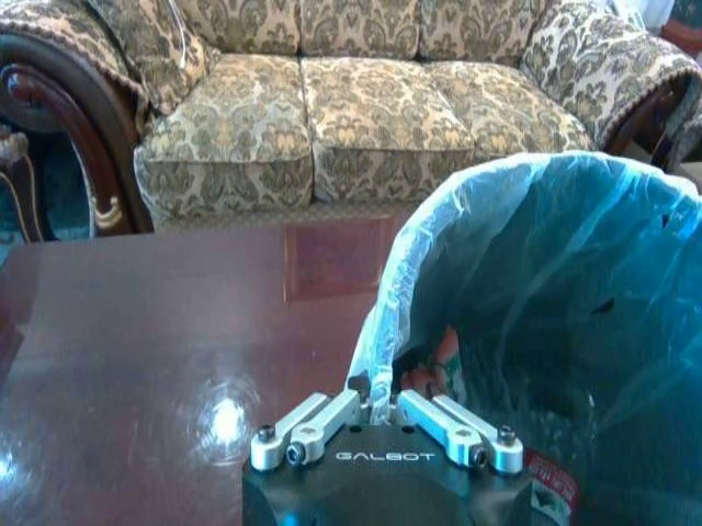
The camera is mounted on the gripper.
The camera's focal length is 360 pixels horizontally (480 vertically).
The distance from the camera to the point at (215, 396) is 0.528 metres.
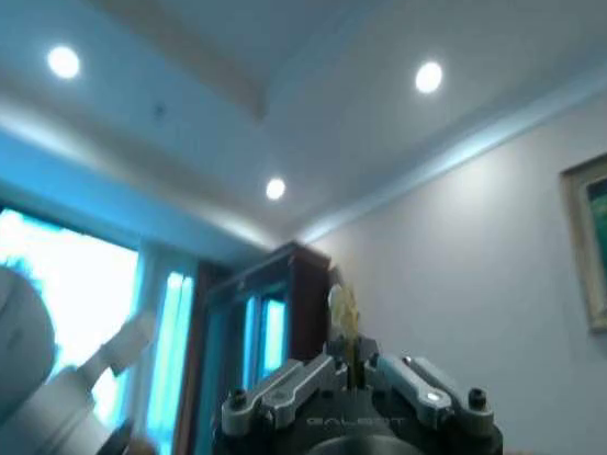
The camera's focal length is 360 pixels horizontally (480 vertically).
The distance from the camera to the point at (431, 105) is 2.269 metres.
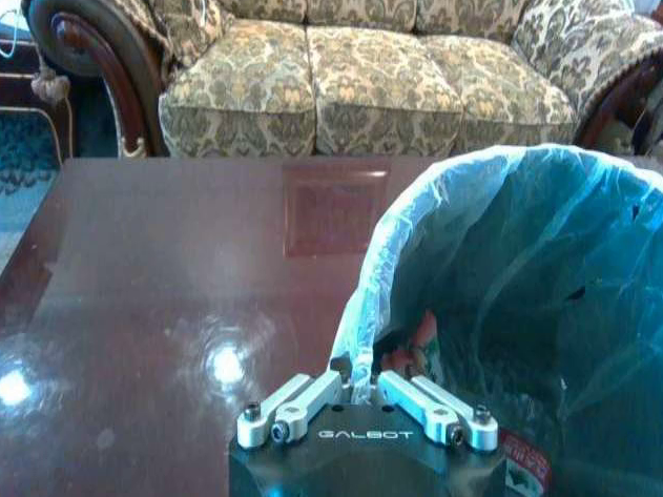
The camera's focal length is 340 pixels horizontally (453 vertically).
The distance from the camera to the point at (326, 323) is 0.577 metres.
